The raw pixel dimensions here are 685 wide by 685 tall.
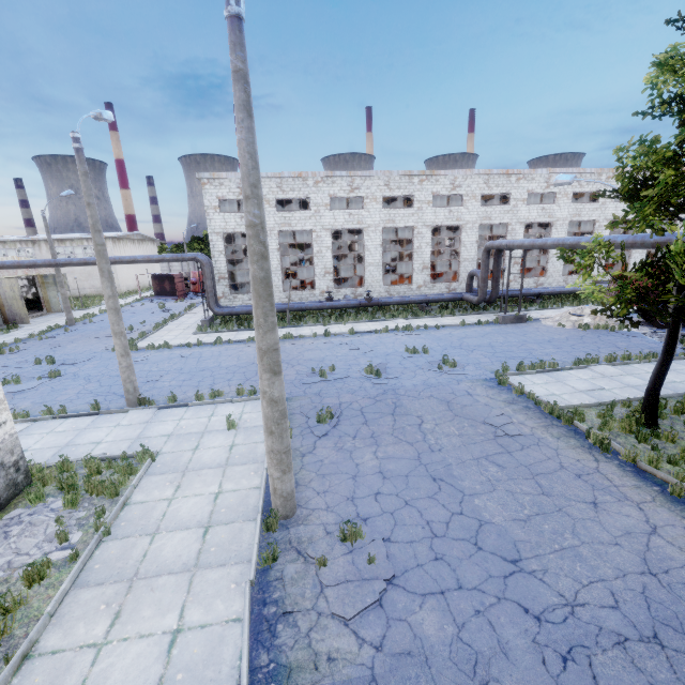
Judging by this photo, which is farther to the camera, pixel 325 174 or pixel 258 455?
pixel 325 174

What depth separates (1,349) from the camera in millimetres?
20359

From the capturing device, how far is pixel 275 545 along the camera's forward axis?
602cm

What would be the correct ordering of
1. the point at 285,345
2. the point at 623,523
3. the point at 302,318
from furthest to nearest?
the point at 302,318
the point at 285,345
the point at 623,523

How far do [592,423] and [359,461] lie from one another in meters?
7.18

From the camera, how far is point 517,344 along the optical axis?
720 inches

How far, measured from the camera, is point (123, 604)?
5457 millimetres

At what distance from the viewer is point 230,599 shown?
5.45 m

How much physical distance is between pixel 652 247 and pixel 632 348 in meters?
5.90

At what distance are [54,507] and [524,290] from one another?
31310 millimetres

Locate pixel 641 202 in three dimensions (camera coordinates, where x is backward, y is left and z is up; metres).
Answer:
(-7.86, -6.86, 3.21)

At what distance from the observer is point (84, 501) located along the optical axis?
7.80 m

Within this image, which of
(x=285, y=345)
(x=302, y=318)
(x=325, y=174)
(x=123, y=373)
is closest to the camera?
(x=123, y=373)

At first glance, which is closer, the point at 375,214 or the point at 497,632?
the point at 497,632

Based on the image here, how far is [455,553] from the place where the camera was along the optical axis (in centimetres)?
610

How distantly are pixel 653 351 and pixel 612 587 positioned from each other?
50.7 ft

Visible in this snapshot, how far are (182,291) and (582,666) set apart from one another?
45.1 metres

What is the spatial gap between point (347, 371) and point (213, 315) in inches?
688

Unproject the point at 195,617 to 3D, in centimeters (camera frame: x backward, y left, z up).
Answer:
(-522, 224, -418)

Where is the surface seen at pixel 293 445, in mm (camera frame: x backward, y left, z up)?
(-9664, 1374, -2914)

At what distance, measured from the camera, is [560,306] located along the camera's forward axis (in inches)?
1099

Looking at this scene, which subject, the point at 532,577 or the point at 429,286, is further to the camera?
the point at 429,286

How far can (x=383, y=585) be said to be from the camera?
5512mm
